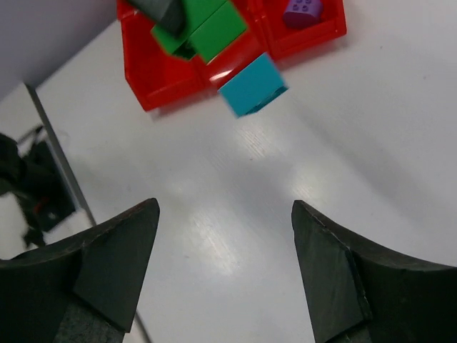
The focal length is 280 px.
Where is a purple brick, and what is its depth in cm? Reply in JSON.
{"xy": [302, 13], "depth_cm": 45.1}
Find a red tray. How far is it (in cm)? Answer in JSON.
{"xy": [161, 78], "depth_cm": 54.1}
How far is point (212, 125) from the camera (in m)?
0.483
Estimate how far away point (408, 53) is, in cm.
42.1
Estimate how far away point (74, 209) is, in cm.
50.4
